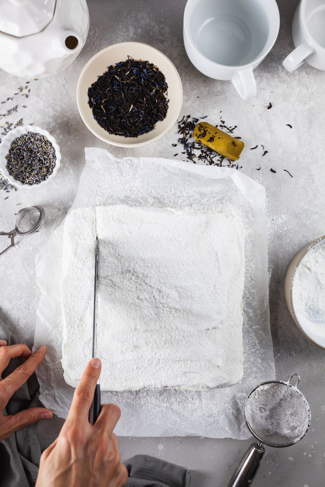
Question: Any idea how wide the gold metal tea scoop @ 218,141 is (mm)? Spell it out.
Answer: twenty-four millimetres

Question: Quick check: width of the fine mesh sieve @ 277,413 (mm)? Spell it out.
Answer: seventy-six millimetres

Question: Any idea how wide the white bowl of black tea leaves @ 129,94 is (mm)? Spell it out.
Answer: one hundred seventeen millimetres

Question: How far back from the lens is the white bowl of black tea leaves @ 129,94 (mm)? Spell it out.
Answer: four hundred fifty-eight millimetres

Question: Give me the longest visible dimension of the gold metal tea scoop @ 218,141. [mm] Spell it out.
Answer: sixty-one millimetres

